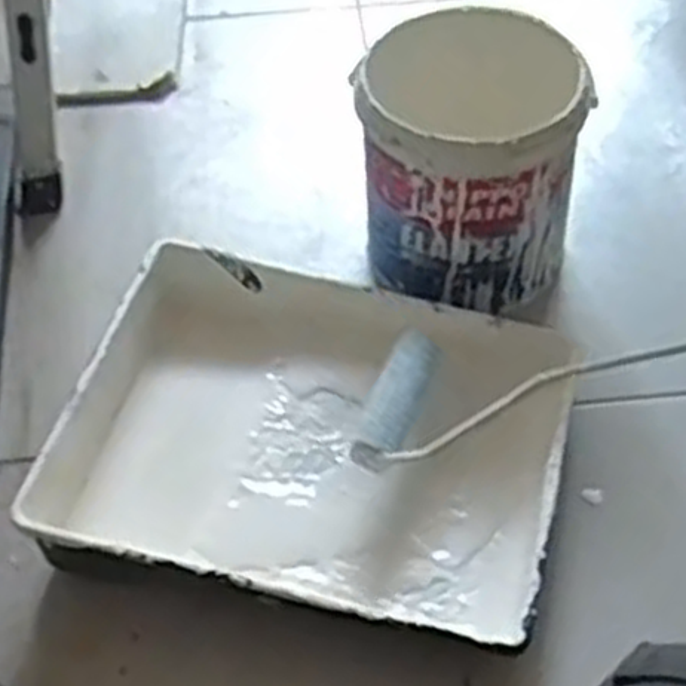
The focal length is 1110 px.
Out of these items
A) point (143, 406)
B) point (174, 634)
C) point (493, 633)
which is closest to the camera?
point (493, 633)

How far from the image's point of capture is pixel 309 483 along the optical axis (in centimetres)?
83.2

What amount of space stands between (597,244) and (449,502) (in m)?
0.335

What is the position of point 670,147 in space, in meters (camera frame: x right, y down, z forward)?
(0.329, -0.196, 1.105)

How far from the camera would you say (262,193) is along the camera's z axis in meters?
1.076

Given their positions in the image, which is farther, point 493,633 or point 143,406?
point 143,406

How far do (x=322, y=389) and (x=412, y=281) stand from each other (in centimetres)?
13.9

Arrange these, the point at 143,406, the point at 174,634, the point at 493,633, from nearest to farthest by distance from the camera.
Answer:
1. the point at 493,633
2. the point at 174,634
3. the point at 143,406

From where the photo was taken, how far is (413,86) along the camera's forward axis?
3.123 feet

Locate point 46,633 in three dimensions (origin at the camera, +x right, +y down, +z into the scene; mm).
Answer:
(-207, 203, 789)

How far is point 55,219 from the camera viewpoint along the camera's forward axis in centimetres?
107.1

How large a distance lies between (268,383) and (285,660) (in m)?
0.223

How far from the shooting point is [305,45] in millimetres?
1256

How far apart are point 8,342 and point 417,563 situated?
0.418 m

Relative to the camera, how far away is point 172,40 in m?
1.242

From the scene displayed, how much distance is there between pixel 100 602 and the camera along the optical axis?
810 mm

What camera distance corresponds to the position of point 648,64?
1.189 meters

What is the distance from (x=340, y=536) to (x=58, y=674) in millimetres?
214

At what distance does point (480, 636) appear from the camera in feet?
2.346

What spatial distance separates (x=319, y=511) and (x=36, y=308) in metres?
0.347

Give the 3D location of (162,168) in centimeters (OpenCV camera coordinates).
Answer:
(-17.5, -17.0, 110.1)
